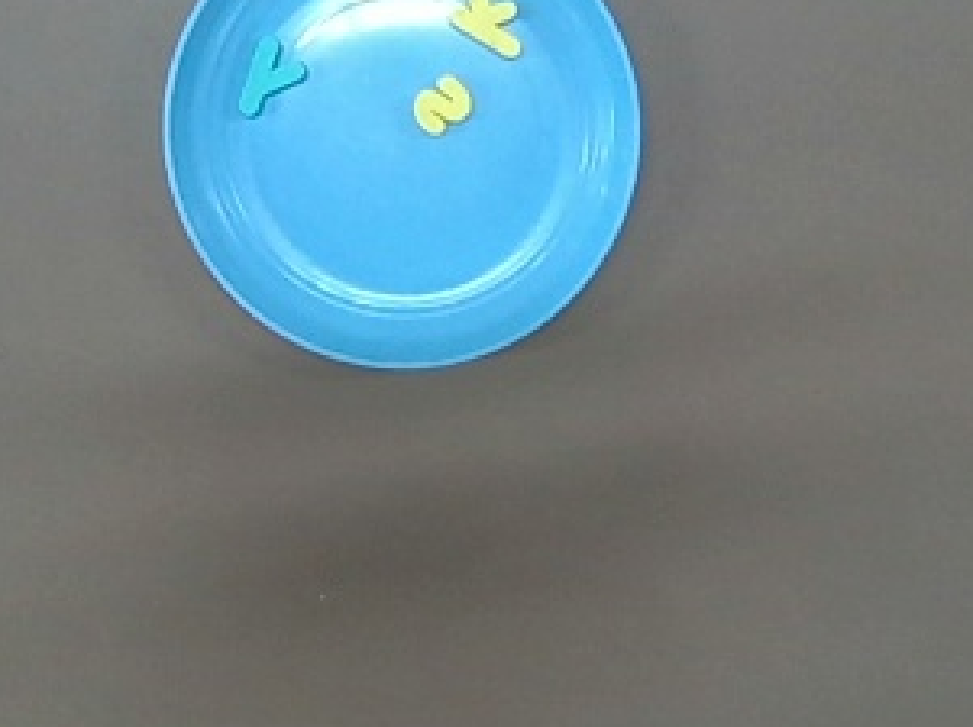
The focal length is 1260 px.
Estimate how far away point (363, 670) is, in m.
0.593
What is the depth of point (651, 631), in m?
0.591
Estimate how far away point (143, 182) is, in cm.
54.8
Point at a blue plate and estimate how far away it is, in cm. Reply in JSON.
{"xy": [399, 88], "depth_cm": 53.6}
